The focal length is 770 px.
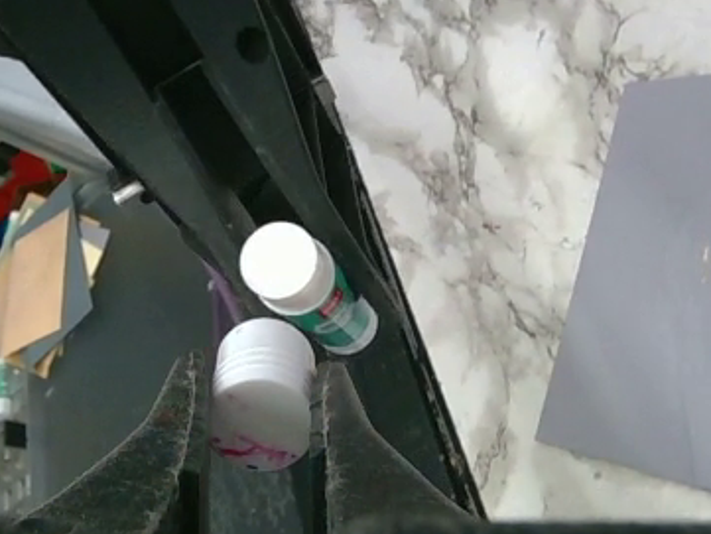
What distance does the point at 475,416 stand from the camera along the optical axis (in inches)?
18.65

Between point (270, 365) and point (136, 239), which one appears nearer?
point (270, 365)

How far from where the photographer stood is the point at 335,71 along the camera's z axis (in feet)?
2.213

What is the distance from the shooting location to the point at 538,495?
0.432m

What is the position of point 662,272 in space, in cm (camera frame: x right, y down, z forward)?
(16.4, 0.3, 42.1)

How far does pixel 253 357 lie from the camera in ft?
0.439

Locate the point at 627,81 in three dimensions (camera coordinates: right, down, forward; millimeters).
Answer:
(163, -112, 475)

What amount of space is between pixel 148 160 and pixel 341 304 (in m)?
0.061

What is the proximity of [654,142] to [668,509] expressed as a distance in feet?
0.659

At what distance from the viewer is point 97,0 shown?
0.187 meters

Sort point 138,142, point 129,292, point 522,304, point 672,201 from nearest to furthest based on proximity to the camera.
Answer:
1. point 138,142
2. point 672,201
3. point 522,304
4. point 129,292

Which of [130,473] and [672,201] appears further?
[672,201]

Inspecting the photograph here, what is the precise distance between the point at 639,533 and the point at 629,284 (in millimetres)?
421

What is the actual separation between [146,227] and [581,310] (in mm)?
505

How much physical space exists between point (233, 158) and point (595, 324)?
290 mm

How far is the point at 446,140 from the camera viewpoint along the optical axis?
561mm

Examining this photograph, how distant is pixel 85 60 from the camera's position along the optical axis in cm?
18.4

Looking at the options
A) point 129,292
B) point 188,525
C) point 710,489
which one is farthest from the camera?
point 129,292

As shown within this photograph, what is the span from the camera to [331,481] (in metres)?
0.086

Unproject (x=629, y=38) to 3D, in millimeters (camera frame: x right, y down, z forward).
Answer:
(168, -140, 484)

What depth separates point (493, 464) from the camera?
45.6cm

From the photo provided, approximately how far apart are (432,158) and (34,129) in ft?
0.913

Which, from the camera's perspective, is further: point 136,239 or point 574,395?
point 136,239
